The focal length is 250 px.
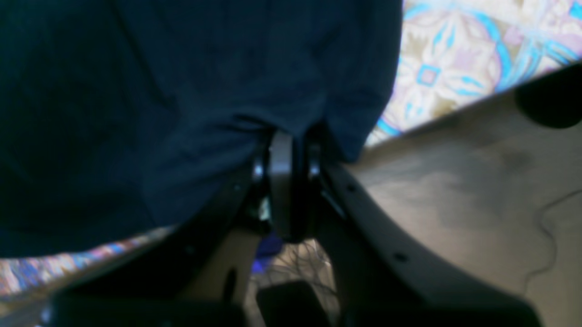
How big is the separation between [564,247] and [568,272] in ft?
0.26

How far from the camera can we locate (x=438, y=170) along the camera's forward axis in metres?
0.80

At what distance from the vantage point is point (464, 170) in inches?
30.73

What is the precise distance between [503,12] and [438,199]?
0.78 meters

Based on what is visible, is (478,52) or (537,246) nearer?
(478,52)

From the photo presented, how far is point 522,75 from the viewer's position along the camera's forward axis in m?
0.15

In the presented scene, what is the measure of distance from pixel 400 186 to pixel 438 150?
0.16 meters

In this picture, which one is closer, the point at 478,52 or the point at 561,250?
the point at 478,52

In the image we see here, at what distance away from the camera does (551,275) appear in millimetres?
743

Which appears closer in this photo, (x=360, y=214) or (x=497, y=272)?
(x=360, y=214)

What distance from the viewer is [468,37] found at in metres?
0.16

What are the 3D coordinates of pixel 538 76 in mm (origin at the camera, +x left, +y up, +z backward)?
(-152, 54, -150)

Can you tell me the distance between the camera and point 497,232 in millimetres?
773

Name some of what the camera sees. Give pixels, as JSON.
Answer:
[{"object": "T-shirt", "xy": [182, 113]}]

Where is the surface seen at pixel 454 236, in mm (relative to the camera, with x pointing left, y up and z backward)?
(-535, -239, -813)

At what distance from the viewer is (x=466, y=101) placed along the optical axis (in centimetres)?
16.5

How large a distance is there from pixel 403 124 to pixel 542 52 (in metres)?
0.09

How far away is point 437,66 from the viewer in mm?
167
